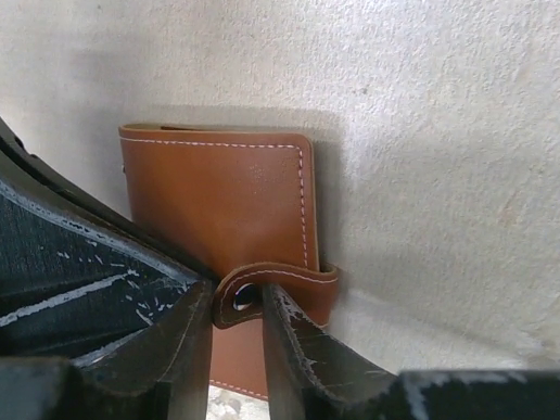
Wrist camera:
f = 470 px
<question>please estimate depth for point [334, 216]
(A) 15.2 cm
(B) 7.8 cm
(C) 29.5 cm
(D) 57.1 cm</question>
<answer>A</answer>
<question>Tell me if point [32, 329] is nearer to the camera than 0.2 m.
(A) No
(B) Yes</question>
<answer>B</answer>
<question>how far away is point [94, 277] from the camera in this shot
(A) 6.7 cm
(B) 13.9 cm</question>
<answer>B</answer>
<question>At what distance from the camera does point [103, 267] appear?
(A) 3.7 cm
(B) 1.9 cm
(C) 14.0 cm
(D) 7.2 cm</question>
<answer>C</answer>
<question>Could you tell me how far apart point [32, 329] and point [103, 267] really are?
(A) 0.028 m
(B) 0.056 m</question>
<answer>A</answer>
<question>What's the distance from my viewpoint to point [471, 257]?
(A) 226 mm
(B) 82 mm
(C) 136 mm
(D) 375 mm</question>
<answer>C</answer>
